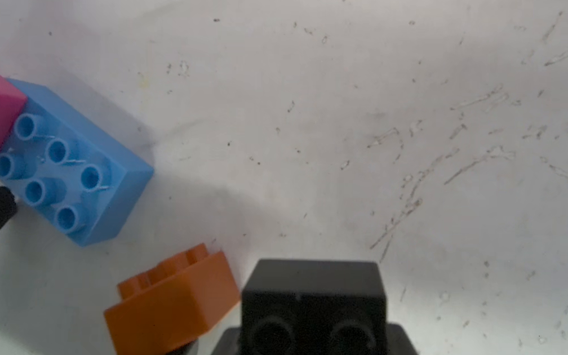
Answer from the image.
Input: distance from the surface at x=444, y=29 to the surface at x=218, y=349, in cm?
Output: around 12.4 cm
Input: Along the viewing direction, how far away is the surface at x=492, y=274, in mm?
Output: around 136 mm
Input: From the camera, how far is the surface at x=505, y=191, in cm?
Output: around 13.3 cm
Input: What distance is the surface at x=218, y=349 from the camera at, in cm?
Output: around 9.1 cm
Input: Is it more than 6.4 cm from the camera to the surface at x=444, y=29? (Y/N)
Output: Y
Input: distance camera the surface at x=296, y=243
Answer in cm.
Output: around 15.0 cm
